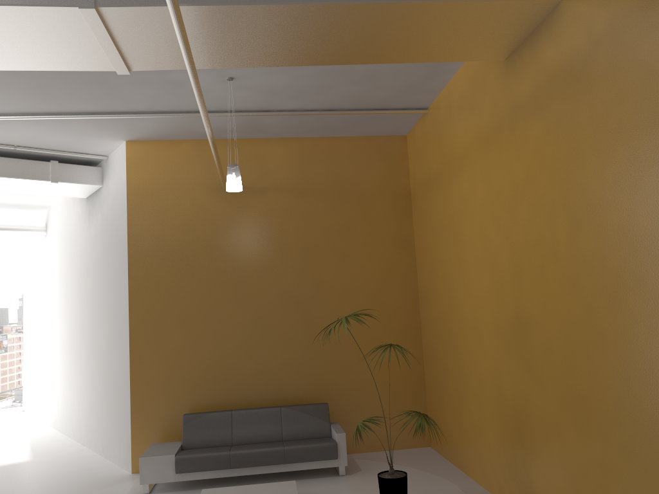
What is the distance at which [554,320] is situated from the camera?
14.6 feet

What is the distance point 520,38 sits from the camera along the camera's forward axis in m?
4.69

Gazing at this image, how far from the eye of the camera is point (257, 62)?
15.5ft

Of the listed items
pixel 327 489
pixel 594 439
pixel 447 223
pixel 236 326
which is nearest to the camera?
pixel 594 439

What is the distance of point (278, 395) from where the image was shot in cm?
782

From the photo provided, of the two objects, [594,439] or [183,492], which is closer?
[594,439]

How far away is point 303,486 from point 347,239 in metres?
3.35

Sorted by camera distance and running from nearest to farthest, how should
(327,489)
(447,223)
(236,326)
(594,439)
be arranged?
(594,439)
(327,489)
(447,223)
(236,326)

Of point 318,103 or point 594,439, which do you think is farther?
point 318,103

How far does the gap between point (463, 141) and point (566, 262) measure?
2.37 m

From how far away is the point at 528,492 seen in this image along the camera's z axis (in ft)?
16.5

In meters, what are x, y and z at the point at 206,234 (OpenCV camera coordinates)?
(-1.71, -0.18, 7.97)

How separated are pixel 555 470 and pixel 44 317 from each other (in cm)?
1098

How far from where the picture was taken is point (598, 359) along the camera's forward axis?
3.89 m

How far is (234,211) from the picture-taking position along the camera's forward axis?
317 inches

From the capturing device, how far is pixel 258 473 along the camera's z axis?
6674 mm

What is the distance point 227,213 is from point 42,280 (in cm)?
669

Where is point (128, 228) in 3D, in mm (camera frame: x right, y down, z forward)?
(-2767, -252, 7851)

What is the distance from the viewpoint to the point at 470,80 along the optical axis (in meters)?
5.92

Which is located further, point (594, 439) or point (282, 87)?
point (282, 87)

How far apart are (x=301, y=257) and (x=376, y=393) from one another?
7.12ft

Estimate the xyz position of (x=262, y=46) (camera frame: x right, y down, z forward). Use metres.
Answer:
(-0.53, -1.57, 4.47)

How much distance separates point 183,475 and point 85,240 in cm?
478
